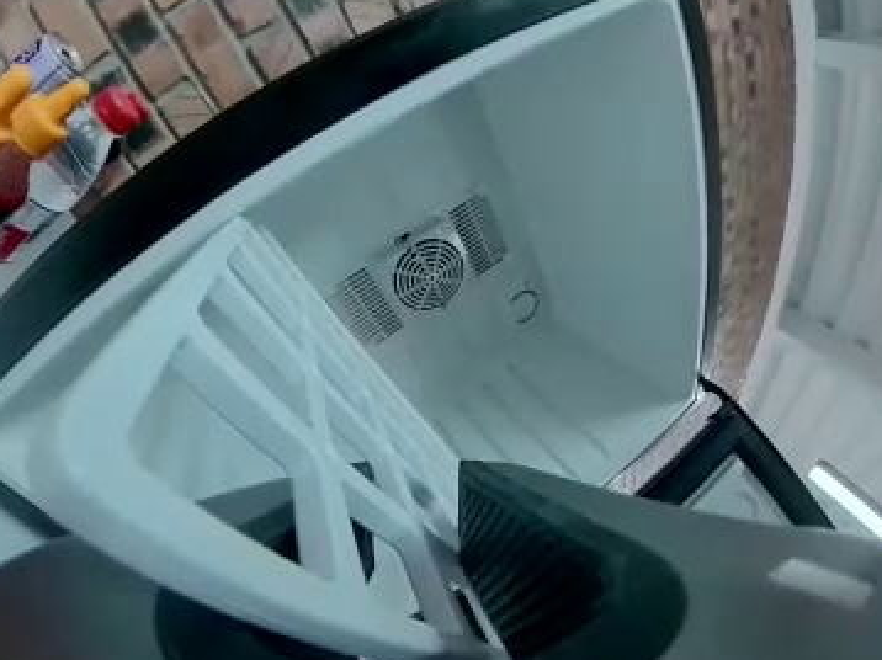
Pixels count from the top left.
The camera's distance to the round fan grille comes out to 38.6 cm.
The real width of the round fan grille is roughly 8.0 cm.
